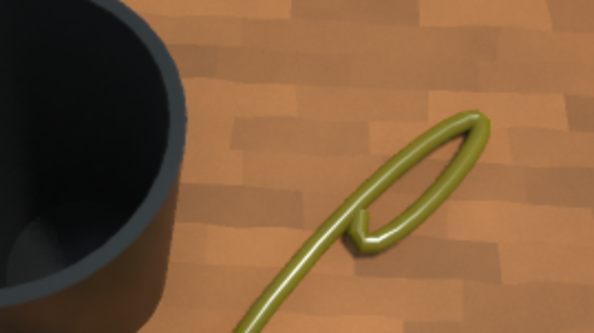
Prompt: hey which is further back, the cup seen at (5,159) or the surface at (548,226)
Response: The surface at (548,226)

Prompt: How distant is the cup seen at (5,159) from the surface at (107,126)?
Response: 2.9 cm

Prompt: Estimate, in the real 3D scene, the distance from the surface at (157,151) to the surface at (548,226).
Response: 12.1 cm

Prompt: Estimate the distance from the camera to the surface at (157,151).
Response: 14.7 cm

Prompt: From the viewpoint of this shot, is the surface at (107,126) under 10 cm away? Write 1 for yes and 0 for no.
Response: 0

